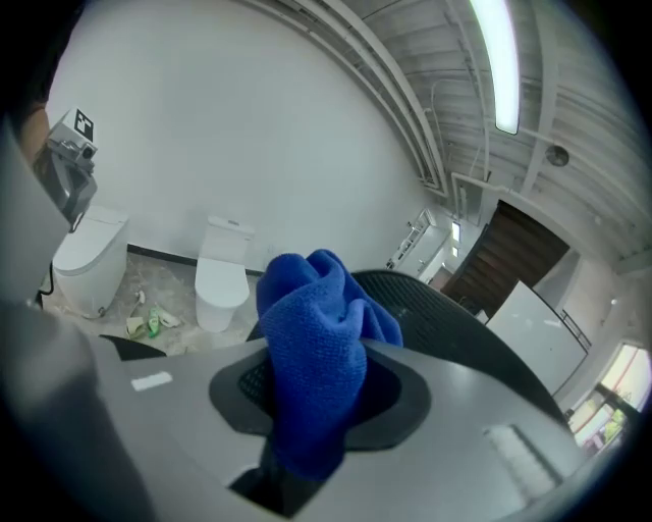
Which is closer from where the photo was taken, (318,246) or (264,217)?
(264,217)

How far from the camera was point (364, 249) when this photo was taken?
262.9 cm

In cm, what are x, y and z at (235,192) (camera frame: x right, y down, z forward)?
(-81.3, -61.4, 125.4)

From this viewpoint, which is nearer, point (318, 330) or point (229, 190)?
point (318, 330)

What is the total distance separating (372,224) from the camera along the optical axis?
2.38 m

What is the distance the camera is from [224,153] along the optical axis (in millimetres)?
1024

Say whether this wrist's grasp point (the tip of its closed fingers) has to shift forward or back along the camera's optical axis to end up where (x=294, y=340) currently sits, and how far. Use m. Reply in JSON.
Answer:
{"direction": "back", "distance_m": 0.038}

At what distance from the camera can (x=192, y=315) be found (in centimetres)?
97.9

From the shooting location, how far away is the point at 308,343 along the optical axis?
0.220 ft

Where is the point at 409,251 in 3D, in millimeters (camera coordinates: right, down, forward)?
(2238, -195, 3774)

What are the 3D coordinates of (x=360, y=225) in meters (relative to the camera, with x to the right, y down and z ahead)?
(0.542, -0.494, 2.262)

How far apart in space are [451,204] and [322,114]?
9.678 ft

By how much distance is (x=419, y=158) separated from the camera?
1.85 m

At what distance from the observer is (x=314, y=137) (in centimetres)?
128.8

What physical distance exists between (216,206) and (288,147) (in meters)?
0.87

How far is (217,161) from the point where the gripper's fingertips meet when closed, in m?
1.56

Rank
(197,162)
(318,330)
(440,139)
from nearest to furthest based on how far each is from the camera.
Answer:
(318,330) < (197,162) < (440,139)

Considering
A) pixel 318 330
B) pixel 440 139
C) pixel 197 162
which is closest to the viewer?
pixel 318 330

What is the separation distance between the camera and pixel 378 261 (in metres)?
3.09

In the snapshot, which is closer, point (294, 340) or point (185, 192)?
point (294, 340)

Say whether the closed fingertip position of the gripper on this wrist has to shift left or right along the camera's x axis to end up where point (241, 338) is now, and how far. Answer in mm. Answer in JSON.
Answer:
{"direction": "left", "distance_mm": 666}

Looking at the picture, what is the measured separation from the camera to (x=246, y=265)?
172.4 cm

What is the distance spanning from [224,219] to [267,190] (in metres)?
0.56

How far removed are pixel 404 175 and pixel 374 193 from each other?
692 millimetres

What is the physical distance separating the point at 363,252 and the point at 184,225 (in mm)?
2511

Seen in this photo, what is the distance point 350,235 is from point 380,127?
4.915ft

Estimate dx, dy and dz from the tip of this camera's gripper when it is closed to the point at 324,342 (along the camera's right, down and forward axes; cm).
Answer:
(0.7, -1.4, -4.0)
